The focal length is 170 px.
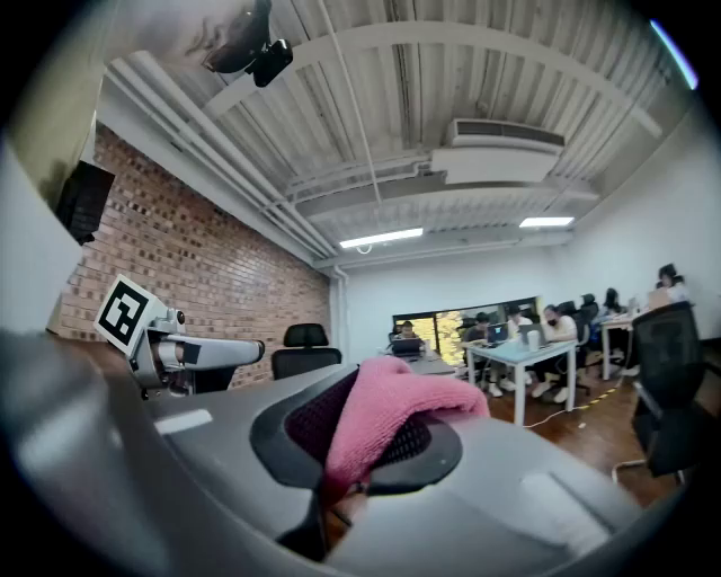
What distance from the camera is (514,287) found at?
102.44 inches

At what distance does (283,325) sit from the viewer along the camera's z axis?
190.7 centimetres

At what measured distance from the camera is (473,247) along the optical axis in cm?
268.7

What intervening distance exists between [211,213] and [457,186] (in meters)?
2.542

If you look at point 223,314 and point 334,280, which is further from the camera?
point 334,280

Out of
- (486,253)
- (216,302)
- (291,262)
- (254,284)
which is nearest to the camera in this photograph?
(216,302)

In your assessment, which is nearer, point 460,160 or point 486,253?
point 460,160

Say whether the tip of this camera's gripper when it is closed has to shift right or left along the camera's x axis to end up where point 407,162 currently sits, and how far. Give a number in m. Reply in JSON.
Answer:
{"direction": "right", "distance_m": 0.445}

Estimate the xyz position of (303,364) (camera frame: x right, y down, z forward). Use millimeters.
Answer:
(-420, 594, 1135)

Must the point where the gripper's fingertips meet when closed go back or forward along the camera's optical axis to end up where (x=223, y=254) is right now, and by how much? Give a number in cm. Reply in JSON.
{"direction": "forward", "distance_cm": 119.5}

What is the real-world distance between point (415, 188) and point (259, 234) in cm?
185.7

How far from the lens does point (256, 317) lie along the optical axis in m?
1.575

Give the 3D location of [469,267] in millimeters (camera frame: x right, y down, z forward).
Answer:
(2088, -300, 2968)

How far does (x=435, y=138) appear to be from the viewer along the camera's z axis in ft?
4.151

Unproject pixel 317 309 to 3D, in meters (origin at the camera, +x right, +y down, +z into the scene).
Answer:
(-0.690, 0.410, 2.589)

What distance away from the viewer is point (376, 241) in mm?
2384

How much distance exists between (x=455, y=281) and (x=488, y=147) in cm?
239.9

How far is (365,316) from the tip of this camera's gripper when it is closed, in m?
3.478

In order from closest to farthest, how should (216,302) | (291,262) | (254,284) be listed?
(216,302)
(254,284)
(291,262)

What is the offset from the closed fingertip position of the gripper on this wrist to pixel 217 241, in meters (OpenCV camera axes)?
(-1.287, -0.427, 1.142)

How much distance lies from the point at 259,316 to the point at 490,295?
371.8 centimetres

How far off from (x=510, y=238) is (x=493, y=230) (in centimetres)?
33.9

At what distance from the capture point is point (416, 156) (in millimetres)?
1337

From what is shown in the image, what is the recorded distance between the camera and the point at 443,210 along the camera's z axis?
7.689ft

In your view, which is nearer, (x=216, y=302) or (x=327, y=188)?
(x=216, y=302)

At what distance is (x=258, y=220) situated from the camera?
1673mm

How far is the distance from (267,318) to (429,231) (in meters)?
2.899
